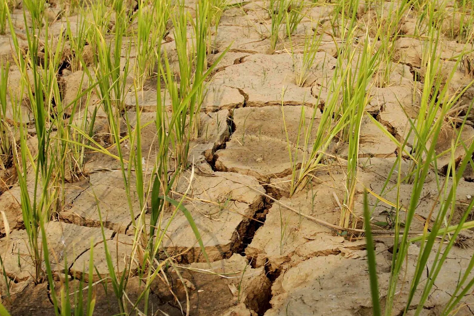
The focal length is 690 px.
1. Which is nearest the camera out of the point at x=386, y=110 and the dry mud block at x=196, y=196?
I'd say the dry mud block at x=196, y=196.
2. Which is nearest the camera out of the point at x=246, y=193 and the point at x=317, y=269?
I'd say the point at x=317, y=269.
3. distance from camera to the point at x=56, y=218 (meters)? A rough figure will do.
Somewhere near 0.85 metres.
